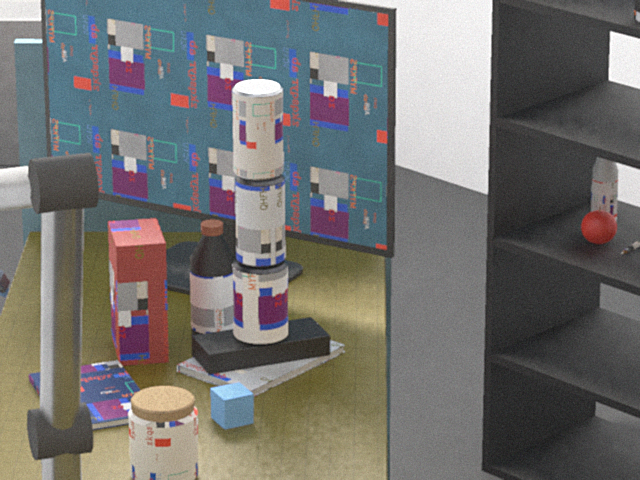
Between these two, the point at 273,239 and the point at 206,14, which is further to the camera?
the point at 206,14

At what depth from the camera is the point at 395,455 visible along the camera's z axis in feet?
15.831

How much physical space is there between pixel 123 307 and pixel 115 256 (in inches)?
2.81

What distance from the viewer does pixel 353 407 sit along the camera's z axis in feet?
11.294

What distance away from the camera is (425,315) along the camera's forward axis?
5447 mm

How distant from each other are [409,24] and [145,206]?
93.19 inches

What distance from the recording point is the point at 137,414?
10.479 ft

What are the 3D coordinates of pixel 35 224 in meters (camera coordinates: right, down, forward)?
(-0.441, -0.024, 4.047)

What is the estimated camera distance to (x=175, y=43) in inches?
148.59

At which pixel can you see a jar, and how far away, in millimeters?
(163, 434), 3185 millimeters

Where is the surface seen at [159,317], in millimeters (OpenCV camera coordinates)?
(-218, 105, 3553)

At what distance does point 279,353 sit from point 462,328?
1.872 metres

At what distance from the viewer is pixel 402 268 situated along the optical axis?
5.694m

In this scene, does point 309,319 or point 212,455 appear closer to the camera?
point 212,455

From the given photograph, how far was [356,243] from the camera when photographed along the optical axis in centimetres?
372.8

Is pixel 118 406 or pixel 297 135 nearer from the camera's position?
pixel 118 406

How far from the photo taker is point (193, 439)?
321.3 cm

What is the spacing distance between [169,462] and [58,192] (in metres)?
0.589
